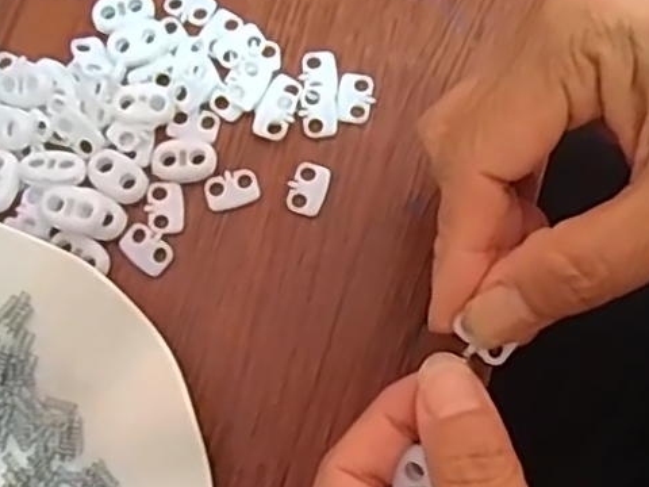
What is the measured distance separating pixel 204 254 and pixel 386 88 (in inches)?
3.50

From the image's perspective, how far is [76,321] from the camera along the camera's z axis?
0.854 feet

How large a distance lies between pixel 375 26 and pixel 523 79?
0.13 metres

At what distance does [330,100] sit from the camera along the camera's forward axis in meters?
0.29

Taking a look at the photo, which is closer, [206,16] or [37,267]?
[37,267]

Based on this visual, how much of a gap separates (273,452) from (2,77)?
0.16m

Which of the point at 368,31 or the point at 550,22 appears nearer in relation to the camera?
the point at 550,22

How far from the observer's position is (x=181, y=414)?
247 millimetres

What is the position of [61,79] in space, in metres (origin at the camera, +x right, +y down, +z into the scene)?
(-0.094, -0.058, 0.290)

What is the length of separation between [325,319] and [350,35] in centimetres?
10.7

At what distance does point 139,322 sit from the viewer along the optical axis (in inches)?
10.01

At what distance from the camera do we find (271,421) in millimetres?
271

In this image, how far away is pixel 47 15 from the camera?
1.002ft

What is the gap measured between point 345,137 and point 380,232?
0.121 feet

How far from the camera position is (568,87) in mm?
187

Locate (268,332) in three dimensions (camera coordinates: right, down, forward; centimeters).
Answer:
(-1.9, 3.0, 27.9)

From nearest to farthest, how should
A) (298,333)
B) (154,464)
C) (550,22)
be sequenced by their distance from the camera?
(550,22) < (154,464) < (298,333)

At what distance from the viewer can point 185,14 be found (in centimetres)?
30.4

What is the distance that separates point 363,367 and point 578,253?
0.330 feet

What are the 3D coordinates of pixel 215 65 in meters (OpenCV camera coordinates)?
(-0.040, -0.065, 0.298)

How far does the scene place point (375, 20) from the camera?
30.5 centimetres

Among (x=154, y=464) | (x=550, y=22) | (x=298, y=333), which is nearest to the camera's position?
(x=550, y=22)
